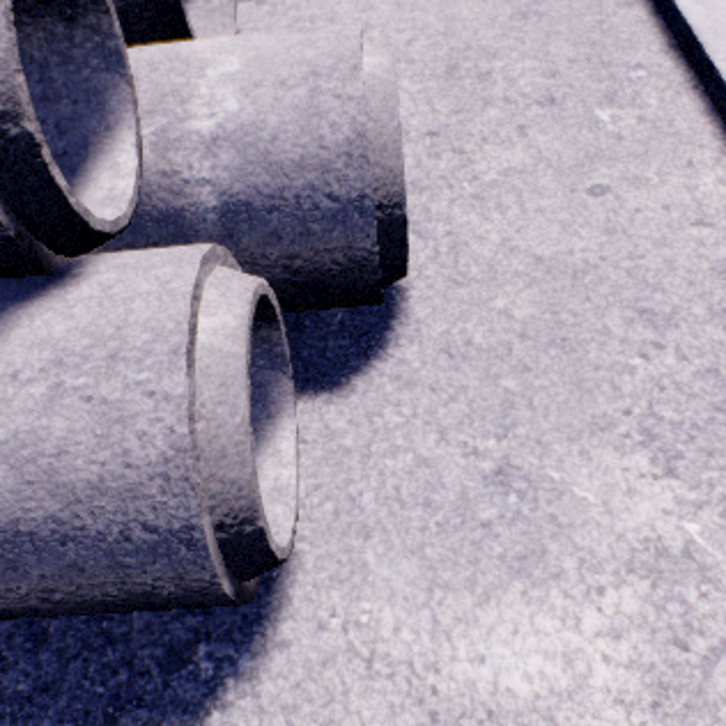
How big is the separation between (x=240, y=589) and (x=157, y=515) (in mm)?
433

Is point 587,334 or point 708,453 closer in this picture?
point 708,453

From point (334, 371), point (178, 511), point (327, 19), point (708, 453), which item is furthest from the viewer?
point (327, 19)

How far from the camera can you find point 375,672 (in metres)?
2.11

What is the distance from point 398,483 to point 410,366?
1.73 feet

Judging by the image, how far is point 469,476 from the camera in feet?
8.24

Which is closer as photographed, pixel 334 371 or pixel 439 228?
pixel 334 371

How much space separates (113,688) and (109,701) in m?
0.04

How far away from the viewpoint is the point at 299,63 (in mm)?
2527

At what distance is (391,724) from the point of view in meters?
2.01

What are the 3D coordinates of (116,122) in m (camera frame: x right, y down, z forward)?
(-0.80, -0.76, 2.39)

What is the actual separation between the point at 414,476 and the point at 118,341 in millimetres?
1178

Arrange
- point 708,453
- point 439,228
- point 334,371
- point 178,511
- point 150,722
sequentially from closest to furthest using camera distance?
point 178,511 → point 150,722 → point 708,453 → point 334,371 → point 439,228

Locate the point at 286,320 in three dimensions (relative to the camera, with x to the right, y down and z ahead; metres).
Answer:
(-0.33, -0.17, 3.08)

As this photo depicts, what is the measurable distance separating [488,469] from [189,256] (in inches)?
48.7

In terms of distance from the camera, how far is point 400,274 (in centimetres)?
289

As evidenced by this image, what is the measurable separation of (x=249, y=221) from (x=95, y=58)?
0.68 meters

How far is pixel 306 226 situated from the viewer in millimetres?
2530

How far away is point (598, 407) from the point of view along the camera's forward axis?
2651mm

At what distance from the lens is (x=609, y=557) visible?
2.28 metres

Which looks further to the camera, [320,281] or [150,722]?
[320,281]

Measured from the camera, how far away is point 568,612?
85.6 inches

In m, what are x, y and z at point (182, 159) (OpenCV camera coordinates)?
(-0.60, -0.67, 2.48)
